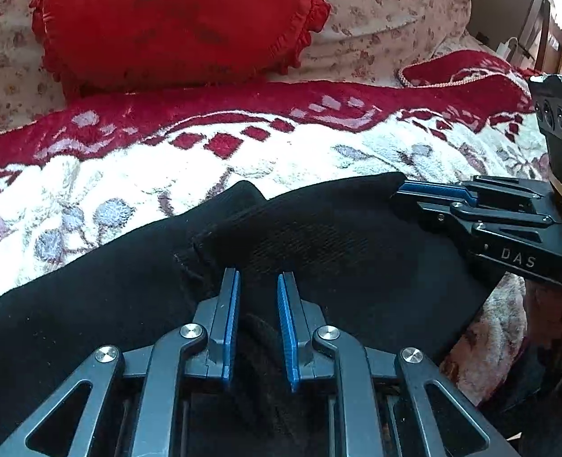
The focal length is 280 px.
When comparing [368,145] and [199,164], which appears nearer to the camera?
[199,164]

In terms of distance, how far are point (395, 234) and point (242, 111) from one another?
18.1cm

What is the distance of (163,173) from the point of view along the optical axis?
0.177 meters

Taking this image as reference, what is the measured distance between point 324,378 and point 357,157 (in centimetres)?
19.6

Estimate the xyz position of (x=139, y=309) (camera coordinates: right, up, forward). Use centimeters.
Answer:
(-6.0, -3.6, 10.4)

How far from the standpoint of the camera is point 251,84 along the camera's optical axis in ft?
1.014

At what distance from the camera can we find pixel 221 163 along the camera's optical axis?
7.51 inches

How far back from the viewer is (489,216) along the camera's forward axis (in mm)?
121

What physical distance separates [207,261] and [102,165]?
13.2cm

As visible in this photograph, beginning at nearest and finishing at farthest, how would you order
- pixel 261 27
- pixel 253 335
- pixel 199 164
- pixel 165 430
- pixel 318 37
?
pixel 165 430, pixel 253 335, pixel 199 164, pixel 261 27, pixel 318 37

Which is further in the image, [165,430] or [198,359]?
[198,359]

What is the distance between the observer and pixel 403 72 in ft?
1.647

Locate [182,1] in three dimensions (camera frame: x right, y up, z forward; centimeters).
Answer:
(-10.9, 26.5, 22.6)

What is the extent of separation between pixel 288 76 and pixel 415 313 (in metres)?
0.421

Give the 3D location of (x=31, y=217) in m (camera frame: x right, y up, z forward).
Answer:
(-0.169, 0.005, 0.131)

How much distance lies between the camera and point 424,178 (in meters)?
0.228

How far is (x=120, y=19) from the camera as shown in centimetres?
20.7

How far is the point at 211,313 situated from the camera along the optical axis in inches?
3.38

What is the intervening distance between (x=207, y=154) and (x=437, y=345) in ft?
0.638

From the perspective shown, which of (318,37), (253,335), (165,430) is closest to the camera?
(165,430)

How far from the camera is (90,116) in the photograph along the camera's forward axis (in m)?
0.201

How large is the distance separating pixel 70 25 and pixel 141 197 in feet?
0.867

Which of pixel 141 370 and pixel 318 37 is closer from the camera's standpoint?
pixel 141 370
